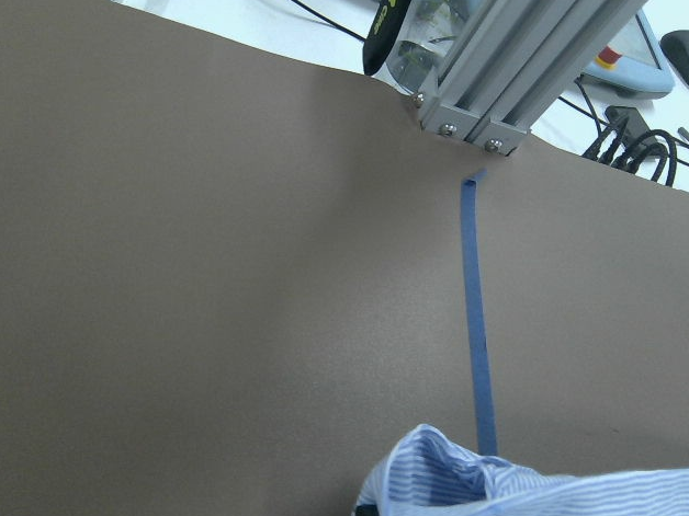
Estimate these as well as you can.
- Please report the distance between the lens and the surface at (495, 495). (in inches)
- 7.9 inches.
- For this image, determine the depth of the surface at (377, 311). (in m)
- 0.244 meters.
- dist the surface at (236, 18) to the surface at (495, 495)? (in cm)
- 44.2 centimeters.
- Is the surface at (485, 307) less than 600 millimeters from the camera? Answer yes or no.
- Yes.
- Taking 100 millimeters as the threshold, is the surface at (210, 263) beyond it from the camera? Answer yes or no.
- Yes.
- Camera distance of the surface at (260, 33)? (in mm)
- 472 millimeters.
